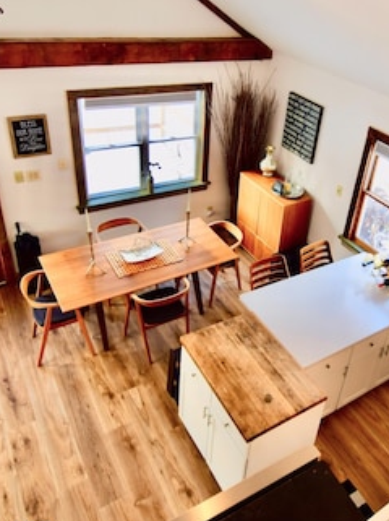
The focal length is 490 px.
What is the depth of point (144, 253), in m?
4.391
